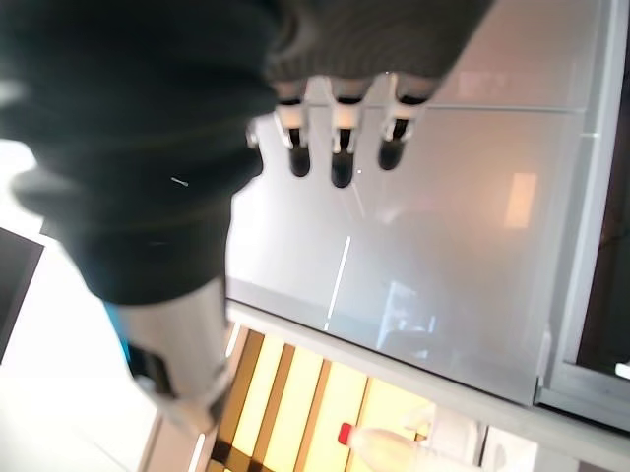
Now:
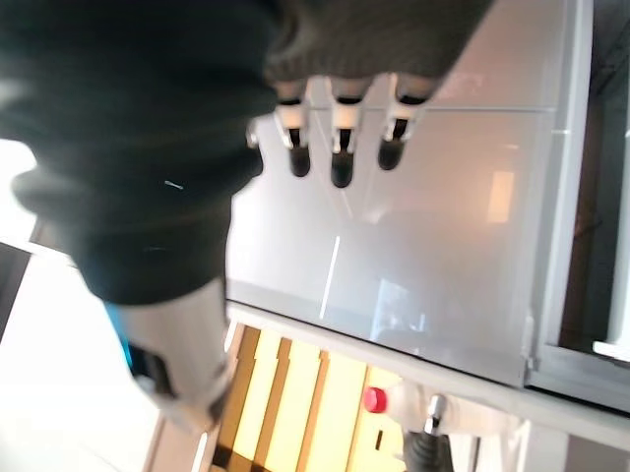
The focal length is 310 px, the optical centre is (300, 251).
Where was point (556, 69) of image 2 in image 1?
[586, 66]
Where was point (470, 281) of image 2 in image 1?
[483, 291]
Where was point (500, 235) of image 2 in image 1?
[518, 243]
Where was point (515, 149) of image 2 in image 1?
[538, 152]
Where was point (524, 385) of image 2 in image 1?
[533, 403]
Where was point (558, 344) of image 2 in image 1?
[576, 362]
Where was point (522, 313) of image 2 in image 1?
[538, 327]
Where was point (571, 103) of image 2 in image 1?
[601, 104]
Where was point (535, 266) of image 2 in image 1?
[554, 278]
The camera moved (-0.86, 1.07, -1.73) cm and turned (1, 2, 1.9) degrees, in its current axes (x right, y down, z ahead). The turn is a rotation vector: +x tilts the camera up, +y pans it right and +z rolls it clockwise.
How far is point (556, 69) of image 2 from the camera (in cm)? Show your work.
Match in image 1: (586, 66)
Lens distortion: small
With the camera's turn undone = (586, 66) rotated by (-1, -2, -1.9) degrees = (558, 70)
Parallax in x = 558 - 556 = 2 px, too small to triangulate
Estimated depth ≈ 49.1 cm
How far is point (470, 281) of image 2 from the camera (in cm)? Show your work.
Match in image 1: (483, 291)
Lens distortion: small
With the camera's turn undone = (483, 291) rotated by (-1, -2, -1.9) degrees = (470, 290)
Parallax in y = 290 - 281 = 9 px, too small to triangulate
Estimated depth ≈ 46.6 cm
